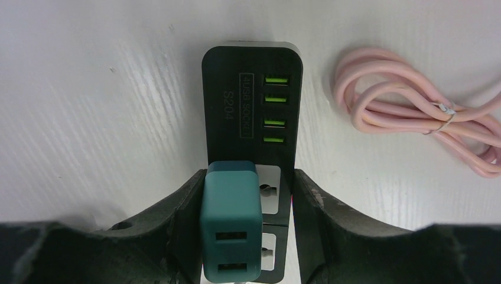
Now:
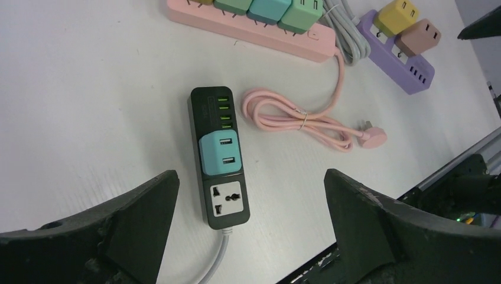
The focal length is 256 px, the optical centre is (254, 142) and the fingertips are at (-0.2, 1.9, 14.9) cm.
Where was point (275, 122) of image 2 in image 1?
[388, 121]
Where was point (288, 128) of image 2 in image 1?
[406, 130]
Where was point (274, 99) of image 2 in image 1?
[404, 83]
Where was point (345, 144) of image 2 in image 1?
[494, 171]
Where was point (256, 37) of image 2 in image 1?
out of view
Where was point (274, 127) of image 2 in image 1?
[382, 128]
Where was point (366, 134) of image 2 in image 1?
out of view
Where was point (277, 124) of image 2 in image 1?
[391, 125]
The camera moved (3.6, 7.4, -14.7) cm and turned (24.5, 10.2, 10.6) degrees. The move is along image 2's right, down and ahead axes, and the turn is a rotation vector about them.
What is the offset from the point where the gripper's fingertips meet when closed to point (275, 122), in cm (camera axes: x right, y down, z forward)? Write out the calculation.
Match in image 1: (388, 121)
Lens distortion: small
Without the rotation = (388, 121) rotated by (-24.5, -10.2, -10.6) degrees = (342, 211)
Shift in y = 211 - 122 = 89 px
Pixels from centre = 211 - 142 = 69 px
Depth = (focal length · move down - pixels from centre · move ahead) / shift = (256 · 7.4 - 69 · (-14.7)) / 89 = (1894.4 - (-1014.3)) / 89 = 2908.7 / 89 = 32.7 cm
Right of the camera = (x - centre x) · depth / focal length = (275 - 254) · 32.7 / 256 = 2.7 cm
Down from the camera = (y - centre y) · depth / focal length = (122 - 142) · 32.7 / 256 = -2.6 cm
Offset = (right, down, depth) - fingertips = (2.7, -2.6, 32.7) - (-0.2, 1.9, 14.9) = (2.9, -4.5, 17.8) cm
Between the fingers? no
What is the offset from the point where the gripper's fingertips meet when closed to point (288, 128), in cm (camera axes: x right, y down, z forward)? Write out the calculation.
Match in image 1: (406, 130)
Lens distortion: small
Without the rotation = (406, 130) rotated by (-24.5, -10.2, -10.6) degrees = (361, 216)
Shift in y = 216 - 128 = 88 px
Pixels from centre = 216 - 142 = 74 px
Depth = (focal length · move down - pixels from centre · move ahead) / shift = (256 · 7.4 - 74 · (-14.7)) / 88 = (1894.4 - (-1087.8)) / 88 = 2982.2 / 88 = 33.9 cm
Right of the camera = (x - centre x) · depth / focal length = (288 - 254) · 33.9 / 256 = 4.5 cm
Down from the camera = (y - centre y) · depth / focal length = (128 - 142) · 33.9 / 256 = -1.9 cm
Offset = (right, down, depth) - fingertips = (4.5, -1.9, 33.9) - (-0.2, 1.9, 14.9) = (4.7, -3.8, 19.0) cm
Between the fingers? no
